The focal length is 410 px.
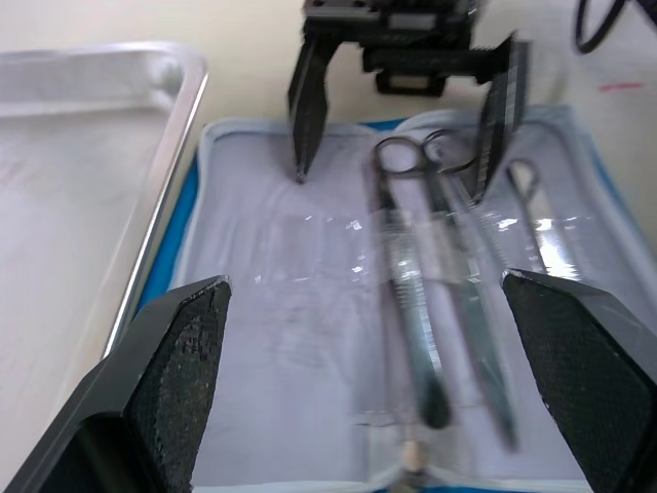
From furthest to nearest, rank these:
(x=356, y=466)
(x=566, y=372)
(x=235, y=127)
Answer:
(x=235, y=127) > (x=356, y=466) > (x=566, y=372)

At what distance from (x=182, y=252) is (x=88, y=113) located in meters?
0.15

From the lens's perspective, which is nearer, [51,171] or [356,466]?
[356,466]

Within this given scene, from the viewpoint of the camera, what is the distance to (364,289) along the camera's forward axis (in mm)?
137

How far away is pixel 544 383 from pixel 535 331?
0.035 ft

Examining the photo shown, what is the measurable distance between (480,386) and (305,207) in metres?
0.09

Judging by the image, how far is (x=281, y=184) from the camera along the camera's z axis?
174 mm

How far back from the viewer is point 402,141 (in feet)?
0.59

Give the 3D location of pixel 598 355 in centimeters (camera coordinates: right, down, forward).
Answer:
(4.5, 1.8, 6.6)

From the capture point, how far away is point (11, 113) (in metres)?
0.25

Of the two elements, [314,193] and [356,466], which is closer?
[356,466]

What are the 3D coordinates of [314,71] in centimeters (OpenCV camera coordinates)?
(-0.6, -7.8, 17.8)

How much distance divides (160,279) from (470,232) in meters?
0.12

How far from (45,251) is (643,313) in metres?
0.23

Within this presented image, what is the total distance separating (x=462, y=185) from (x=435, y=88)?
7.2cm

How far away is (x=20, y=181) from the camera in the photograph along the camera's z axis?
8.59 inches

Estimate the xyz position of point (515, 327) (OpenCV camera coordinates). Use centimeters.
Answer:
(5.7, 2.5, 12.3)

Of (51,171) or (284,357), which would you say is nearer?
(284,357)

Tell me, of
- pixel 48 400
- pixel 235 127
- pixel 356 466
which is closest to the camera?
pixel 356 466

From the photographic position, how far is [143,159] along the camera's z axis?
0.688ft

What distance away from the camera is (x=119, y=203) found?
191 mm

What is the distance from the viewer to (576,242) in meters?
0.14

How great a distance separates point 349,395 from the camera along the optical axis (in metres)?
0.12
